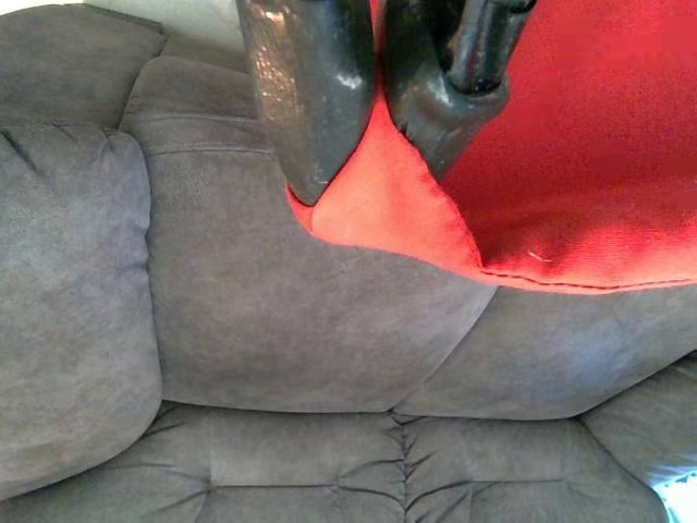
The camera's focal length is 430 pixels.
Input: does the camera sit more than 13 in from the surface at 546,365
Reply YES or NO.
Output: YES
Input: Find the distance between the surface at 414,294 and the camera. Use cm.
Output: 59.1 cm
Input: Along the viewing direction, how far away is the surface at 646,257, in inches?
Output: 3.1 in
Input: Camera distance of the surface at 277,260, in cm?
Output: 51.7 cm
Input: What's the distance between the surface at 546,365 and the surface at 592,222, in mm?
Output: 776 mm
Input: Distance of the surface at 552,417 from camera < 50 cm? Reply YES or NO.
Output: NO
